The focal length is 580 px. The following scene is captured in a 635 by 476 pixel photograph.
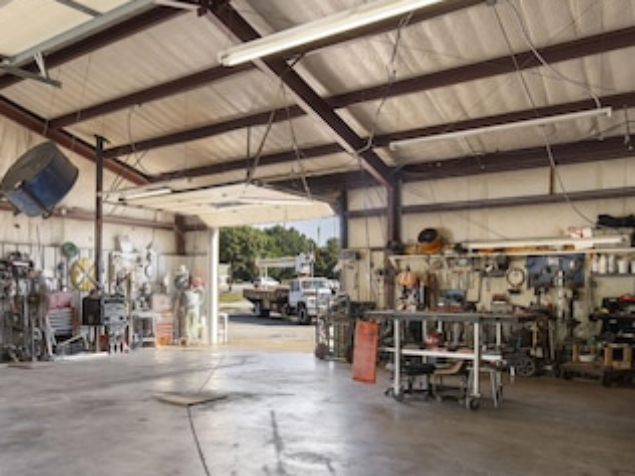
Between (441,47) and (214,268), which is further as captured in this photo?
(214,268)

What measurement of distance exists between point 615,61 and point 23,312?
10061 millimetres

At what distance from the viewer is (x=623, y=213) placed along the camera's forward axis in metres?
9.73

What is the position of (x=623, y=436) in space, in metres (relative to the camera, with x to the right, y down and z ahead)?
(2.80, 1.88, 5.69)

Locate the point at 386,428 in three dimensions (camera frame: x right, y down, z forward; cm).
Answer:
(65, 187, 560)

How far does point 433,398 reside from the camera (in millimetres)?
7205

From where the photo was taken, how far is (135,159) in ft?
41.1

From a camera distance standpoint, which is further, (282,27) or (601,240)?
(601,240)

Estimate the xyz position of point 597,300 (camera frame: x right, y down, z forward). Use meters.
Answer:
(4.37, 1.05, 9.89)

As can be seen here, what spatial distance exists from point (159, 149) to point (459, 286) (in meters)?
6.67

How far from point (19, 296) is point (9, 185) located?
11.4 feet

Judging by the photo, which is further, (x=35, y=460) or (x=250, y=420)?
(x=250, y=420)

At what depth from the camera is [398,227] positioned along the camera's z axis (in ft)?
37.0

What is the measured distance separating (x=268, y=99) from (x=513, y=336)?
524 centimetres

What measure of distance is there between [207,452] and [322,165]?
26.5 feet

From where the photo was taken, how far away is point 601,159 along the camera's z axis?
9876 millimetres

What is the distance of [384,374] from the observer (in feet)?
30.5

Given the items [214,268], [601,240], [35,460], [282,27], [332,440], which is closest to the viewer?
[35,460]

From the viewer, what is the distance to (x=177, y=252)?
14203mm

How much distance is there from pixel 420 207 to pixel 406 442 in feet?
21.9

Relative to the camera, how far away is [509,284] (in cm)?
1039

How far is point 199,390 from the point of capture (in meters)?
7.29

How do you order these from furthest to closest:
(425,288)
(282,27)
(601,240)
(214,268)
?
(214,268), (425,288), (601,240), (282,27)
